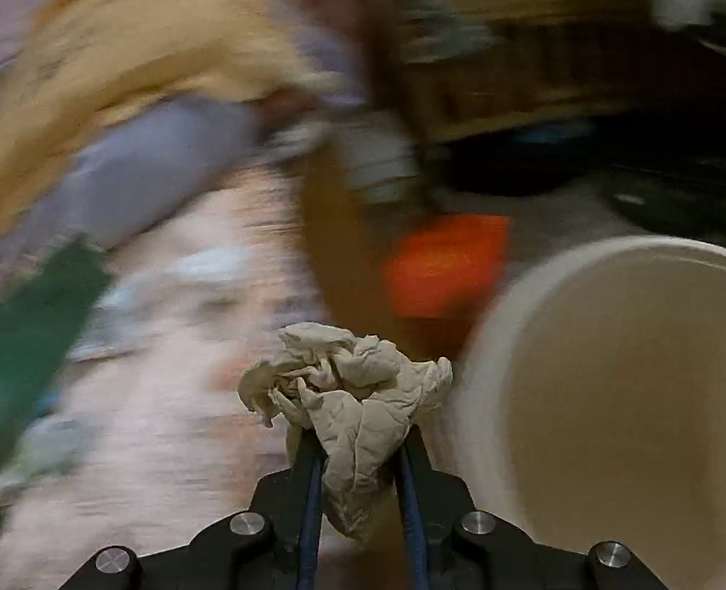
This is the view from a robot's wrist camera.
<question>The surface at x=424, y=282 vs the surface at x=439, y=535, which is nearer the lens? Answer in a sentence.</question>
<answer>Of the two, the surface at x=424, y=282 and the surface at x=439, y=535, the one nearest the camera is the surface at x=439, y=535.</answer>
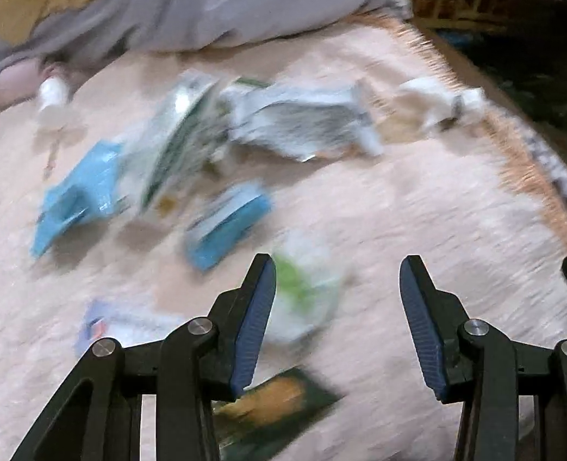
<question>The surface at x=187, y=146 vs the surface at x=426, y=452, which is nearer the lens? Answer in a sentence.</question>
<answer>Of the two, the surface at x=187, y=146 and the surface at x=426, y=452, the one nearest the camera is the surface at x=426, y=452.</answer>
